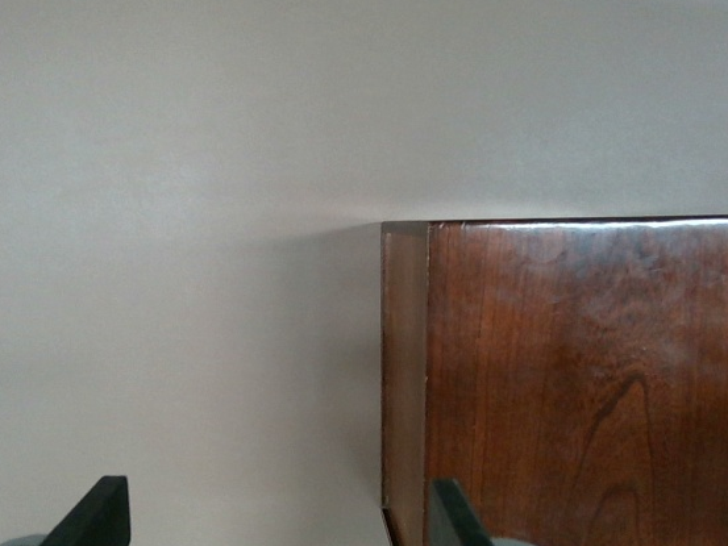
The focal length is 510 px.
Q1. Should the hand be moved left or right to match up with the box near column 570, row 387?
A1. right

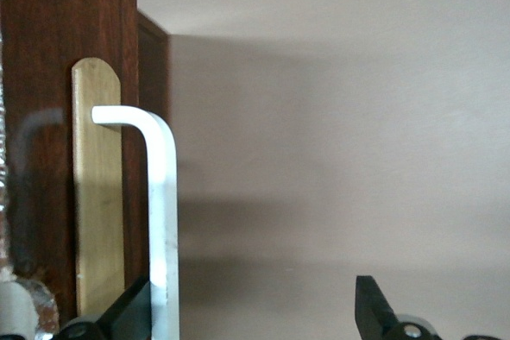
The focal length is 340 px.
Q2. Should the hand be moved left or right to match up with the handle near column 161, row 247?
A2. left

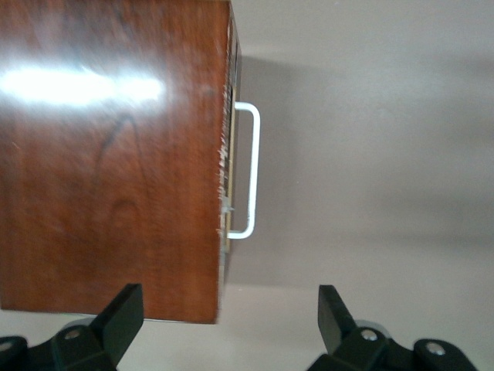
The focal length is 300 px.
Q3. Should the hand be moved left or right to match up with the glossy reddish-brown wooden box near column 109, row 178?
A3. left

